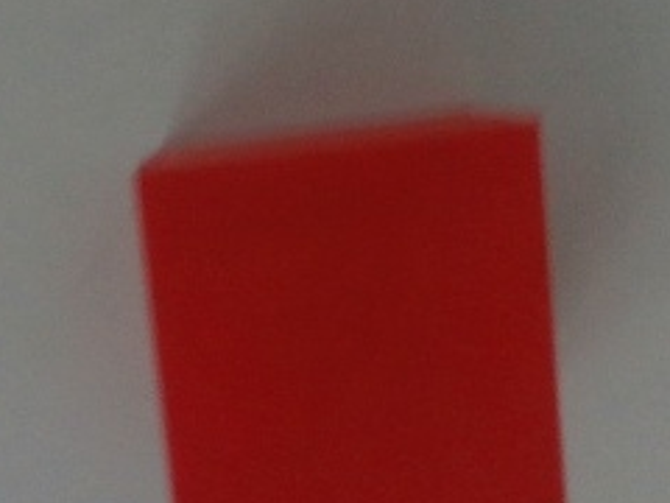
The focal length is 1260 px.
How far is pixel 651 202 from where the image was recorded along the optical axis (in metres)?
0.21

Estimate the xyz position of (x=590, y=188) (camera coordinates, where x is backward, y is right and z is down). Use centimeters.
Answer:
(-20.9, 4.2, -1.0)

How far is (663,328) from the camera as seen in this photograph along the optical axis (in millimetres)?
214

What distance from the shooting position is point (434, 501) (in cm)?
16.0

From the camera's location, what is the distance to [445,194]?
6.08 inches

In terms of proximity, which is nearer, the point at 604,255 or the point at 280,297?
the point at 280,297

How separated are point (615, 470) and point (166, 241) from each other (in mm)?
100

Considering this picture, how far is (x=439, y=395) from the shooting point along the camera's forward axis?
6.20 inches

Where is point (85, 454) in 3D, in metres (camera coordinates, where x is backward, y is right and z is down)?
(-0.208, -0.041, 0.034)

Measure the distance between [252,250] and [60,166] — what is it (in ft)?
0.19

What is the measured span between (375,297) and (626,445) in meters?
0.08

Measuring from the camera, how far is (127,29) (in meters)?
0.20

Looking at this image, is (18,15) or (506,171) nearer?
(506,171)

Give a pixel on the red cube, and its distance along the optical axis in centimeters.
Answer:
[350, 339], 15.6 centimeters

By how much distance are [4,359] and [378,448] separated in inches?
2.97

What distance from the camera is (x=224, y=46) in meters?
0.20

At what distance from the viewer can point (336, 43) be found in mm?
201
